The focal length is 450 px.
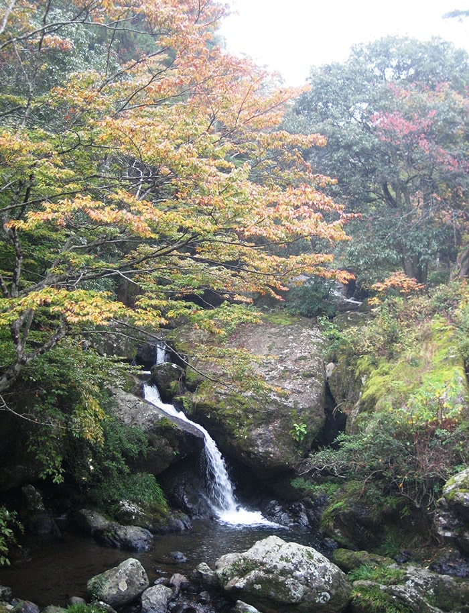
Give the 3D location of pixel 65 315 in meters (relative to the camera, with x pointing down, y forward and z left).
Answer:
(0.12, 5.97, 2.21)

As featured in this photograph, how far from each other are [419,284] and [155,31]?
36.8 feet

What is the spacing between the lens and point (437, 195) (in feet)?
55.5

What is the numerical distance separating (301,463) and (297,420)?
3.64 feet

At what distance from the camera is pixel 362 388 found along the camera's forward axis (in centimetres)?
1228

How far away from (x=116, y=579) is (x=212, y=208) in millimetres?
5890

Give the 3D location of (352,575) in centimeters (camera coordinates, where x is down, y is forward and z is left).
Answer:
(458, 774, -200)

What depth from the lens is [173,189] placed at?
8422 mm

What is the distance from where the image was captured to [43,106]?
400 inches

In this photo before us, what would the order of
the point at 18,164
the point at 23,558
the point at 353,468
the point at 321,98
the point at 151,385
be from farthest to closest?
the point at 321,98 > the point at 151,385 > the point at 353,468 > the point at 23,558 > the point at 18,164

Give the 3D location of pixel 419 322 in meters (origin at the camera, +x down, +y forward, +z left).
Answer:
(0.48, 13.20, -5.38)

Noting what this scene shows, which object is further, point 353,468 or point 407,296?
point 407,296

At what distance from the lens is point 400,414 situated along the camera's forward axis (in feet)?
29.6

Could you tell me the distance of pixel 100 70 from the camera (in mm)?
13383

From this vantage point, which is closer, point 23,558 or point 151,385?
point 23,558

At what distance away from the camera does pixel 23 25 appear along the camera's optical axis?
10.0 m

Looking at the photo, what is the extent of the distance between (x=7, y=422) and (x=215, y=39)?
24.2m

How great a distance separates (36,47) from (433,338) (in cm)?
1246

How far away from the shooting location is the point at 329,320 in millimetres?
16516

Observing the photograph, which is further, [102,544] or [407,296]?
[407,296]

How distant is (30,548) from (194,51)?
11.6 meters

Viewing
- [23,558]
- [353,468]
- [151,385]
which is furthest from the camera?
[151,385]

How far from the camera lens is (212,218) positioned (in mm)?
6668
